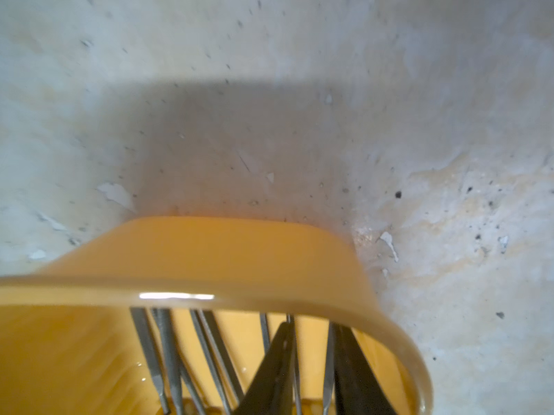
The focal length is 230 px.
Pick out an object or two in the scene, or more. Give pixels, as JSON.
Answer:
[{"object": "storage box", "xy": [198, 251]}]

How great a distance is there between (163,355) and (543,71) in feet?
0.819

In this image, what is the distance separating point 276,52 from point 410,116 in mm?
65

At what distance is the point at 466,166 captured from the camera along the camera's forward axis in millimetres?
105

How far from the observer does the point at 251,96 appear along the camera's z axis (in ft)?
0.343

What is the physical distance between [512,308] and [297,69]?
0.188 metres

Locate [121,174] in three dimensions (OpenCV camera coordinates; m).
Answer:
(-0.075, -0.016, 0.126)

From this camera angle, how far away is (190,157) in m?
0.118

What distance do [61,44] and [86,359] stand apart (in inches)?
5.38

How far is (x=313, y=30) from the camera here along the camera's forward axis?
9.3cm

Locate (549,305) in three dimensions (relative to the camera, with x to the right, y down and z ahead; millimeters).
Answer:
(176, 60, 130)

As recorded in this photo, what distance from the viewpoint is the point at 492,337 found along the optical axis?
0.471 feet

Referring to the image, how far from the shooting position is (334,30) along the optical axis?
0.300 ft

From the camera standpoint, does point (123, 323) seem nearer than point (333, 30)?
No

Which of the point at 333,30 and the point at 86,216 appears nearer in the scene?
the point at 333,30

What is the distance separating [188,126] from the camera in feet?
0.371

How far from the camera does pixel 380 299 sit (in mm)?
140

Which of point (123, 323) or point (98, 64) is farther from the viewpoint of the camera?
point (123, 323)
